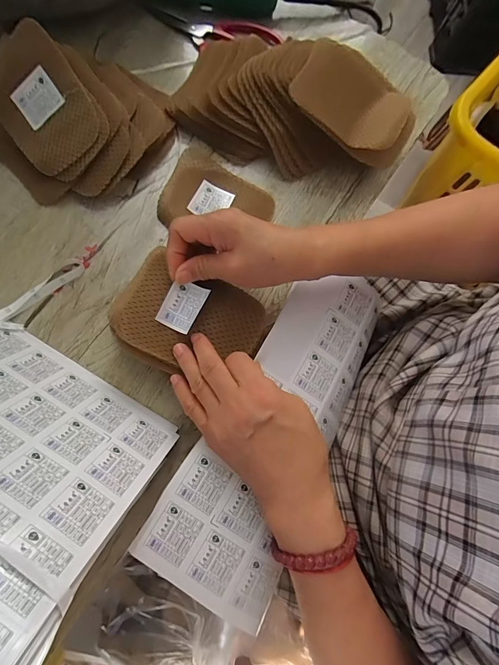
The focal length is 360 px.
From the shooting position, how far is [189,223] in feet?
0.99

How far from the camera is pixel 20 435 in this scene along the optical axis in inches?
9.77

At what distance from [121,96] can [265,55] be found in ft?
0.53

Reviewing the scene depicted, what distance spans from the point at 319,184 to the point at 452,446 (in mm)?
327

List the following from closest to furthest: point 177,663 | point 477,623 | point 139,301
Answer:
point 477,623 → point 139,301 → point 177,663

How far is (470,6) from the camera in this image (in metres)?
1.18

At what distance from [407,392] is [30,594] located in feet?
1.09

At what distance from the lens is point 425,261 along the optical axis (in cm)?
35.5

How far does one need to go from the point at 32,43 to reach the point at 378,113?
0.37 metres

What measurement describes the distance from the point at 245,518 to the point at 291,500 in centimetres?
5.8

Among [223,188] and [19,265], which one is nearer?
[19,265]

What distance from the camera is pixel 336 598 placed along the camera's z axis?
252mm

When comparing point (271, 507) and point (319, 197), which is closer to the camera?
point (271, 507)

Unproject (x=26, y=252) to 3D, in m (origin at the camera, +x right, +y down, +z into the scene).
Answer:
(-0.242, -0.085, 0.371)

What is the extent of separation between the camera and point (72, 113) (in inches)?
14.65

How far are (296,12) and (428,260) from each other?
0.41 metres

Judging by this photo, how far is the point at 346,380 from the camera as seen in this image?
14.58 inches

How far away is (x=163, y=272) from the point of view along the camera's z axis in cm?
33.8

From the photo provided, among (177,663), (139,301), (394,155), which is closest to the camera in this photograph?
(139,301)

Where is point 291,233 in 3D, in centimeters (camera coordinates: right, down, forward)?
(3.2, -8.0, 31.0)

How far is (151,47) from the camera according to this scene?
0.48 m

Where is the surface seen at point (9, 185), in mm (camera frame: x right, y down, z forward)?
(-273, -165, 392)

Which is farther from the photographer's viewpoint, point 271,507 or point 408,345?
point 408,345
